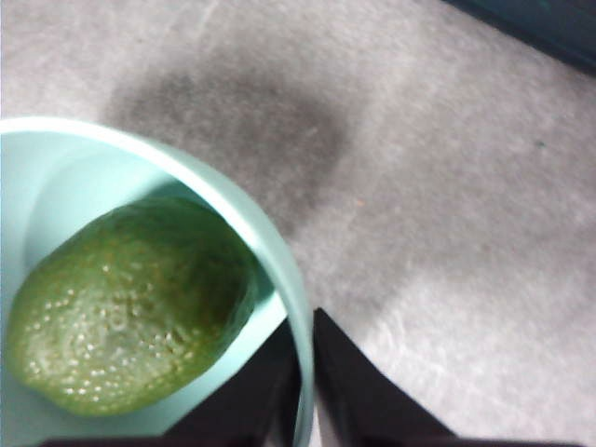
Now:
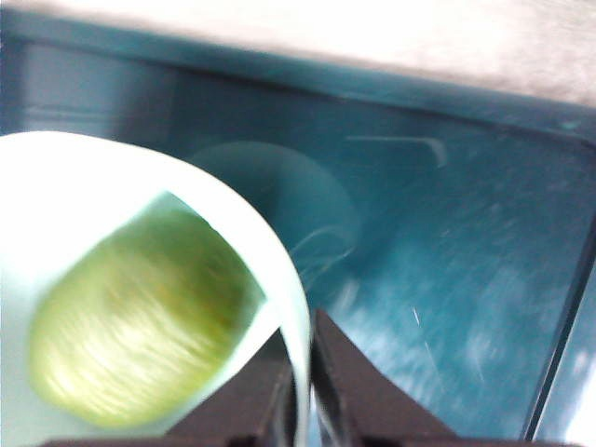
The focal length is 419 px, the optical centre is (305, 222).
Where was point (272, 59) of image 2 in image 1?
out of view
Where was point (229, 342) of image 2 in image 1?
moved
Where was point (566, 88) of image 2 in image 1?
out of view
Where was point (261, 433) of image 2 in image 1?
on the gripper
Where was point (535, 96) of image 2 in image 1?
out of view
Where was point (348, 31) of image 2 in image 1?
out of view
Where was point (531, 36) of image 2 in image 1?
out of view
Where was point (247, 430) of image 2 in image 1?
on the gripper
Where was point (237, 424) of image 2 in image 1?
on the gripper
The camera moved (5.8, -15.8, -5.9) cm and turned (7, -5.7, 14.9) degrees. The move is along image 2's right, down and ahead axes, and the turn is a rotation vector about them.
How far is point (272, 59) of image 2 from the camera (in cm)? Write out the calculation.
Same point in image 1: out of view, so can't triangulate
Estimated depth ~ 14.9 cm
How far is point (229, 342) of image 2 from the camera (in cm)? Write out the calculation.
Same point in image 1: it moved, so can't triangulate
Estimated depth ~ 12.2 cm
